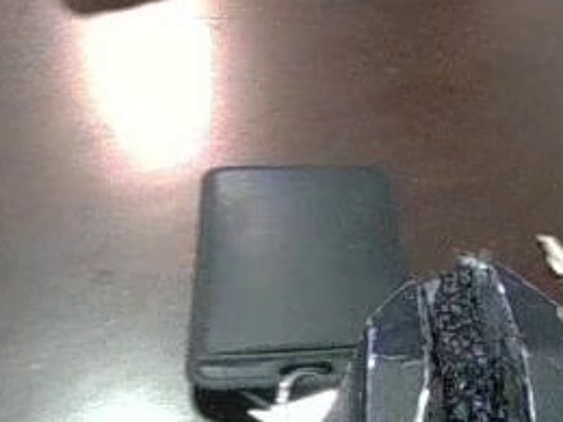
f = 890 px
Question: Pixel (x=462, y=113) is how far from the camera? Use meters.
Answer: 0.356 m

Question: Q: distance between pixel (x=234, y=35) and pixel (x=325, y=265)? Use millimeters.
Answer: 156 mm

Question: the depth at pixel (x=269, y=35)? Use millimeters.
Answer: 400 mm

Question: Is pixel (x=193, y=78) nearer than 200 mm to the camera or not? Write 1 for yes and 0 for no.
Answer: 0

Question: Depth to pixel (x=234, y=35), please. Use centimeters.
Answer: 39.9 cm

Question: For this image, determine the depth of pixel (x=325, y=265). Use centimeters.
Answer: 28.1 cm

